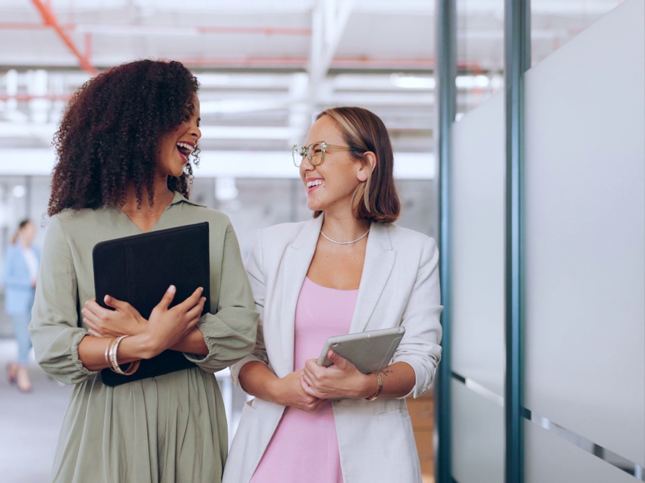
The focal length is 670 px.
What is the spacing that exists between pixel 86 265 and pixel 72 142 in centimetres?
27

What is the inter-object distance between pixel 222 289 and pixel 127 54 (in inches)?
267

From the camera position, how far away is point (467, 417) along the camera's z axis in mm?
2677

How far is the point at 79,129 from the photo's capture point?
1.39 m

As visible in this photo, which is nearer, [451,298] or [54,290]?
[54,290]

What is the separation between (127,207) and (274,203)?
8678 millimetres

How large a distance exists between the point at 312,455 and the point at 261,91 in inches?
308

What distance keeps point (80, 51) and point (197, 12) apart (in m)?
1.58

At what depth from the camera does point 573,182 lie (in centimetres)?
177

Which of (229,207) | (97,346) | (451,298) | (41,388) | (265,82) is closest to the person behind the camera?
(97,346)

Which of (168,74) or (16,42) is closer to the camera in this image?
(168,74)

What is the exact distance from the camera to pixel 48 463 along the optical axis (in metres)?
4.26

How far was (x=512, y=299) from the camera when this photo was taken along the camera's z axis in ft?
7.08

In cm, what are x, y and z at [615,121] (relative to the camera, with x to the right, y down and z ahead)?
(66, -27, 154)

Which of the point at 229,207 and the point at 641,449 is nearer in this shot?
the point at 641,449

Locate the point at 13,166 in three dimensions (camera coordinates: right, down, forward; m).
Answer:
(-4.48, -1.09, 9.48)

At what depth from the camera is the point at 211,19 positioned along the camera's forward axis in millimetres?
6551

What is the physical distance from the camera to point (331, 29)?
5.44 m

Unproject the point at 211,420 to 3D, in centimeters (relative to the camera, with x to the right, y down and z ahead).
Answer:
(-25, 40, 146)

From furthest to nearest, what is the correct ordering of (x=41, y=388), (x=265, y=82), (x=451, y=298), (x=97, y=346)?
(x=265, y=82) → (x=41, y=388) → (x=451, y=298) → (x=97, y=346)

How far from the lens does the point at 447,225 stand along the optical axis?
2.89 m

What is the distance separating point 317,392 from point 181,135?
627 millimetres

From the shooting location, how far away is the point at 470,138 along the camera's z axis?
265cm
